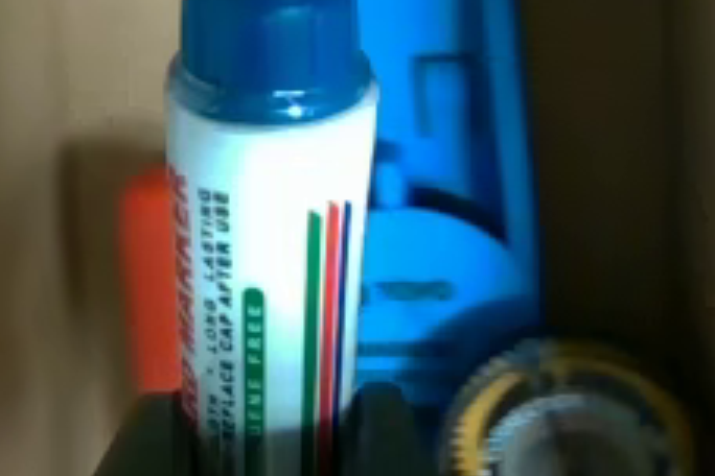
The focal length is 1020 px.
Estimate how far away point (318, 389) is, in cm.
8.0
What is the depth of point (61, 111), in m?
0.229
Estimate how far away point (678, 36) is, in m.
0.191
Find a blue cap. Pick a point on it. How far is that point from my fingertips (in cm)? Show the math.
Where the fingertips would meet: pixel (236, 449), depth ≈ 9.5 cm
Blue cap: pixel (271, 70), depth ≈ 7.0 cm
Forward = object depth − fingertip depth = 7.0 − 9.5 = -2.5 cm
Right of the fingertips ≈ 0.3 cm
Down from the fingertips ≈ -3.5 cm
Distance = √(forward² + right² + down²) = √((-2.5)² + 0.3² + (-3.5)²) = 4.3 cm
